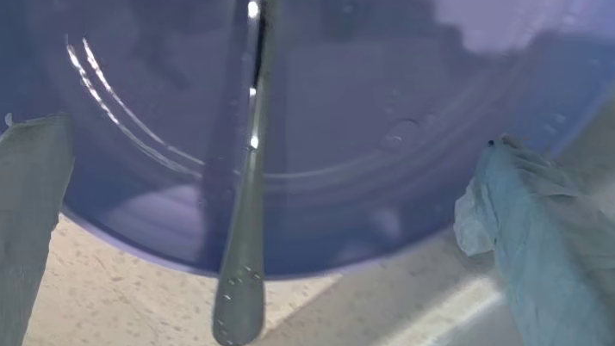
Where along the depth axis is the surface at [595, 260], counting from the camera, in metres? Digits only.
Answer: 0.100
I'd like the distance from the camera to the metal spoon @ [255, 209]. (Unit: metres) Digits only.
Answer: 0.186
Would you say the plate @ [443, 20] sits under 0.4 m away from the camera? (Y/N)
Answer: Y.
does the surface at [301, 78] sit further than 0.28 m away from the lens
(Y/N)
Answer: N.
